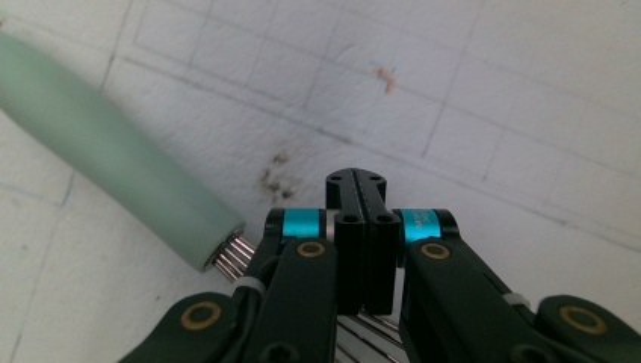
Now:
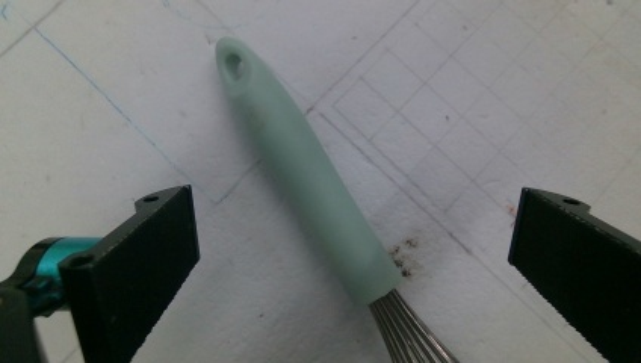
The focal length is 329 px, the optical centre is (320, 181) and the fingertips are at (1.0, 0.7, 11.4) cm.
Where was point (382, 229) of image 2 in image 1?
[243, 157]
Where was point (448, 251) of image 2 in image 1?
[324, 151]
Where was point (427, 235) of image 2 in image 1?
[294, 142]
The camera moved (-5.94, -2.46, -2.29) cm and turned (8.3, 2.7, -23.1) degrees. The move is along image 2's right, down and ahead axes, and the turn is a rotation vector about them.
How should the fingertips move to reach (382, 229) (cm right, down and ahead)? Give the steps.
In image 1: (243, 157)
Lens distortion: small
Corrected for the turn = (243, 157) rotated by (-8.3, -2.7, 23.1) degrees = (234, 172)
Parallax in x = 234 - 382 = -148 px
Pixels from centre = 234 - 320 = -86 px
Depth = (focal length × move right - pixels from centre × move ahead) / parallax = (329 × (-5.94) - (-86) × (-2.29)) / (-148) = (-1954.26 - 196.94) / (-148) = -2151.2 / (-148) = 14.5 cm
Right of the camera = (x - centre x) × depth / focal length = (382 - 320) × 14.5 / 329 = 2.7 cm
Down from the camera = (y - centre y) × depth / focal length = (229 - 181) × 14.5 / 329 = 2.1 cm
Offset = (right, down, depth) - fingertips = (2.7, 2.1, 14.5) - (1.0, 0.7, 11.4) = (1.7, 1.4, 3.1) cm
Between the fingers? no
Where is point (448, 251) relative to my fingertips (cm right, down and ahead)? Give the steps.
In image 1: (324, 151)
Lens distortion: small
Corrected for the turn = (324, 151) rotated by (-8.3, -2.7, 23.1) degrees = (311, 198)
Parallax in x = 311 - 448 = -137 px
Pixels from centre = 311 - 320 = -9 px
Depth = (focal length × move right - pixels from centre × move ahead) / parallax = (329 × (-5.94) - (-9) × (-2.29)) / (-137) = (-1954.26 - 20.61) / (-137) = -1974.87 / (-137) = 14.4 cm
Right of the camera = (x - centre x) × depth / focal length = (448 - 320) × 14.4 / 329 = 5.6 cm
Down from the camera = (y - centre y) × depth / focal length = (251 - 181) × 14.4 / 329 = 3.1 cm
Offset = (right, down, depth) - fingertips = (5.6, 3.1, 14.4) - (1.0, 0.7, 11.4) = (4.6, 2.4, 3.0) cm
Between the fingers? no
